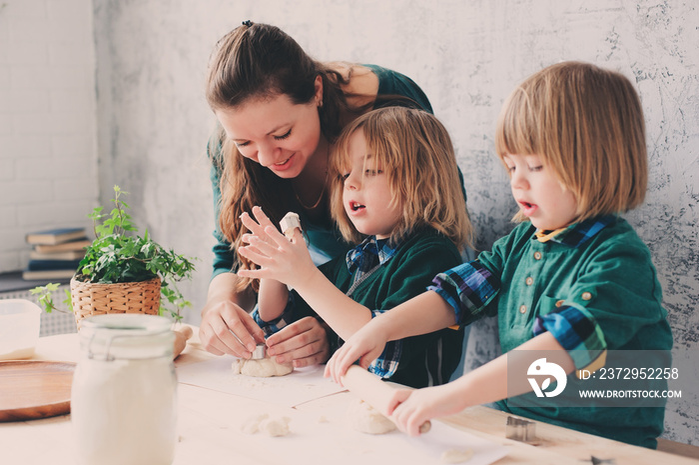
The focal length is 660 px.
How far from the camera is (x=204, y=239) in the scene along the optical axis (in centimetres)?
265

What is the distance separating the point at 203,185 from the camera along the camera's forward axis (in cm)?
264

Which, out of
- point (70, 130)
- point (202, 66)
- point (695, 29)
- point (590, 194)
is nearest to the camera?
point (590, 194)

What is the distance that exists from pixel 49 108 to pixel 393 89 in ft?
7.13

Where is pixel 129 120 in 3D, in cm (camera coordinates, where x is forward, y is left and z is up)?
(305, 102, 52)

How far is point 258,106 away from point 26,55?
2.17 m

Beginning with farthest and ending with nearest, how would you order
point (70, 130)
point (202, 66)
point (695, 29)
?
point (70, 130)
point (202, 66)
point (695, 29)

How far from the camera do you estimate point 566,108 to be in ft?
3.29

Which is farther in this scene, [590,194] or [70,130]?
[70,130]

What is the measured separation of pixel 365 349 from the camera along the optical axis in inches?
41.0

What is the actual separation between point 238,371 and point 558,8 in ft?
3.31

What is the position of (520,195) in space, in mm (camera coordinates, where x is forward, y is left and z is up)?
(1057, -275, 59)

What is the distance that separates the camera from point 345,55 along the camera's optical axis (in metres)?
1.98

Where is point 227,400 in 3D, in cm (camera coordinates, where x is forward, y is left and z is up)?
(105, 20, -27)

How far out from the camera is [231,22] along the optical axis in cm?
242

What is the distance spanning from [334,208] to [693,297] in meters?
0.74

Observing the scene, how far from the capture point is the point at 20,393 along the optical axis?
3.39ft

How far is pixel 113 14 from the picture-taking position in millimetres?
3074

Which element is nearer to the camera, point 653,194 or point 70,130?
point 653,194

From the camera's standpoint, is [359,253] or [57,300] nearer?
[359,253]

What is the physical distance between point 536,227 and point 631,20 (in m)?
0.48

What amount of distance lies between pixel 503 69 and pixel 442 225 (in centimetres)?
47

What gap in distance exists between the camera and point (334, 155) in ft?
4.55
